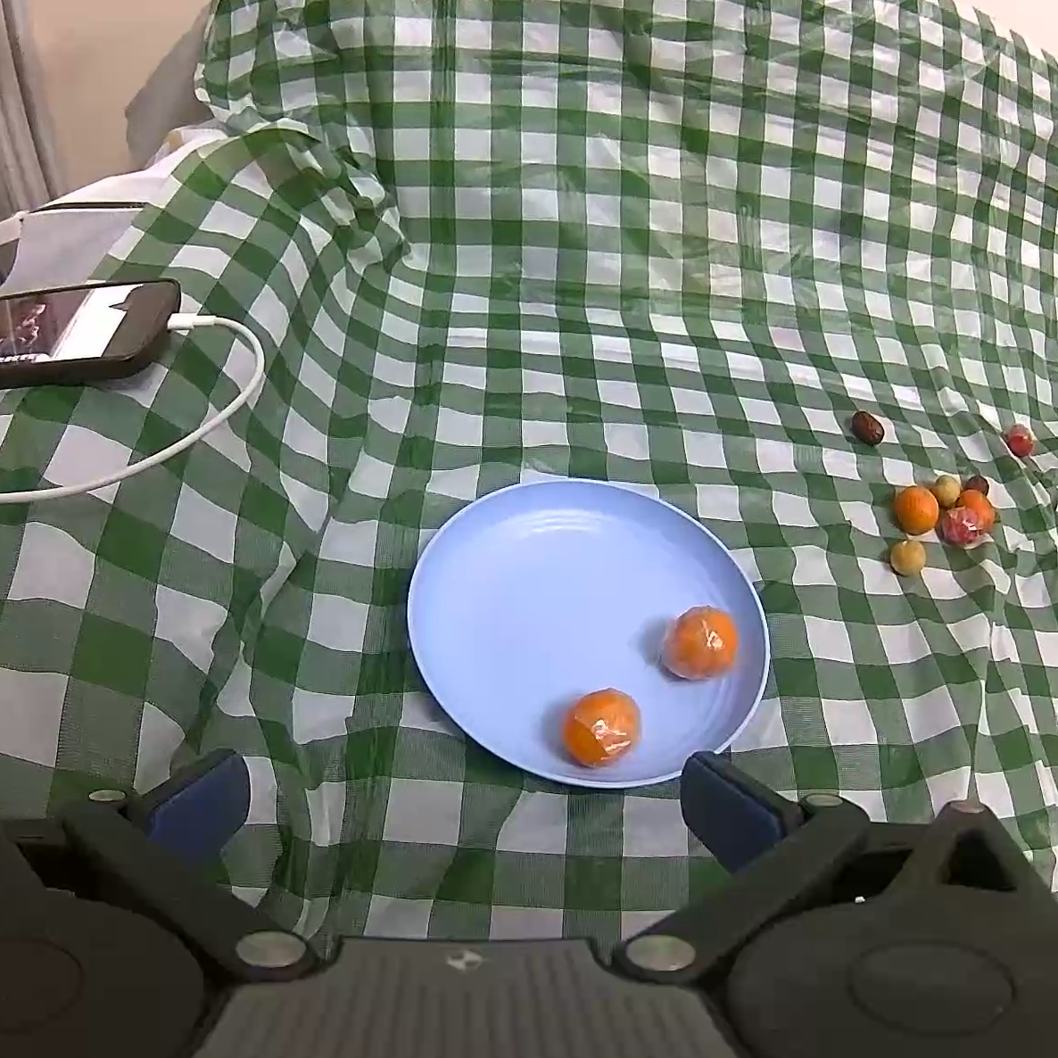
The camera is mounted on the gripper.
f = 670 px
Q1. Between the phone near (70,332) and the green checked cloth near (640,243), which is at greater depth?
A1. the green checked cloth

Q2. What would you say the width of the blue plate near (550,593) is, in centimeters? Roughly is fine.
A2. 20 centimeters

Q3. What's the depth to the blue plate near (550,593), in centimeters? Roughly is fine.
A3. 38 centimeters

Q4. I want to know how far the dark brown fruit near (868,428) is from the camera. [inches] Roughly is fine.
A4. 19 inches

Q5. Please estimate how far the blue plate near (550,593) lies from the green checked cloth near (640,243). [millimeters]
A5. 398 millimeters

